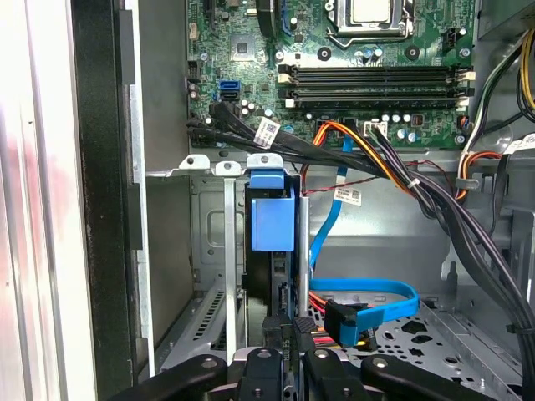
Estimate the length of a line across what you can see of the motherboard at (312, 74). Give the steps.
Physical size ≈ 23.9 cm
Endpoints: (188, 74), (474, 74)
Size in the image = 474 − 188 = 286 px
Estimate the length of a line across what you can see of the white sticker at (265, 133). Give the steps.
Physical size ≈ 2.0 cm
Endpoints: (260, 145), (272, 121)
Size in the image = √((272 − 260)² + (145 − 121)²) = 27 px
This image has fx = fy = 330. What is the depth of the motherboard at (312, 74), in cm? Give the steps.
Distance = focal length × physical size / size in the image = 330 × 23.9 / 286 = 27.6 cm
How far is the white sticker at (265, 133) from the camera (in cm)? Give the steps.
Distance = focal length × physical size / size in the image = 330 × 2.0 / 27 = 24.4 cm
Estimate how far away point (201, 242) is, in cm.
32.6
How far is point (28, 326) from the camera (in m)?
0.354
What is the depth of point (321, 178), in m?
0.314
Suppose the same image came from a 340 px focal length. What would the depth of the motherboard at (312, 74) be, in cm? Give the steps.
Distance = focal length × physical size / size in the image = 340 × 23.9 / 286 = 28.4 cm
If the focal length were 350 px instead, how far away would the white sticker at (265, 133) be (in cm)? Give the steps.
Distance = focal length × physical size / size in the image = 350 × 2.0 / 27 = 25.9 cm
